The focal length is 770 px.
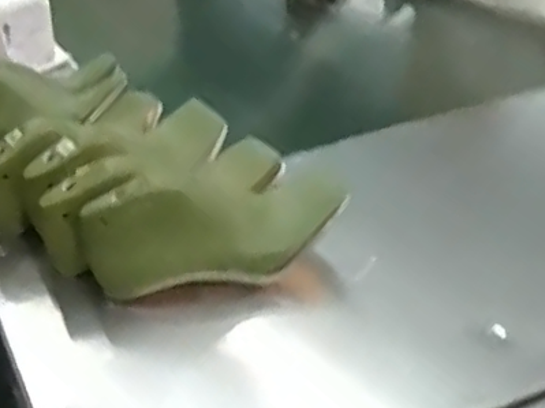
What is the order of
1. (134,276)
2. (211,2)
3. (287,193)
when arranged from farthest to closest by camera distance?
1. (211,2)
2. (287,193)
3. (134,276)

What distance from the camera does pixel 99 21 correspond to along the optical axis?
86.40 inches

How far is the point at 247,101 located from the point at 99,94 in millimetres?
1266

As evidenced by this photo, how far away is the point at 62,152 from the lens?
0.71 m

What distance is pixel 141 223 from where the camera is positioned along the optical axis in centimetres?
64.0

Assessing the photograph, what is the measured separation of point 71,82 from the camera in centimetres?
92.7

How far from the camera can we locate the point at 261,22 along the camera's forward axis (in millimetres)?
2009

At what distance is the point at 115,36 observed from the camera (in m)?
2.20

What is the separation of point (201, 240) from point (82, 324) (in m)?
0.14

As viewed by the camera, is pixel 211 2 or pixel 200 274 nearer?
pixel 200 274

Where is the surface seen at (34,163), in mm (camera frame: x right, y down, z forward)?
(-226, -39, 705)

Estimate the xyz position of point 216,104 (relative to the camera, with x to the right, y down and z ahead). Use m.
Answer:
(-0.162, -0.279, 2.145)

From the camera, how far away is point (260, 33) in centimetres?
202.8

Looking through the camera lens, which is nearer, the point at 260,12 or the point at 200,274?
the point at 200,274

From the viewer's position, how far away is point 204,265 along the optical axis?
660mm

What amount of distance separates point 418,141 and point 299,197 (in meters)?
0.31

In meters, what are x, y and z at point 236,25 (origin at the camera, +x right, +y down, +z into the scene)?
(-0.098, -0.468, 2.015)

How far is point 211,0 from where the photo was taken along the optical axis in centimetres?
194.7

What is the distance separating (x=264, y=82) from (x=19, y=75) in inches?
50.37

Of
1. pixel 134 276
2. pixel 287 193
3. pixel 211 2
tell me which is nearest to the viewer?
pixel 134 276

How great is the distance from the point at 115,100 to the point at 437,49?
1.17 m

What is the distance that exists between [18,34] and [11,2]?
5.8 centimetres
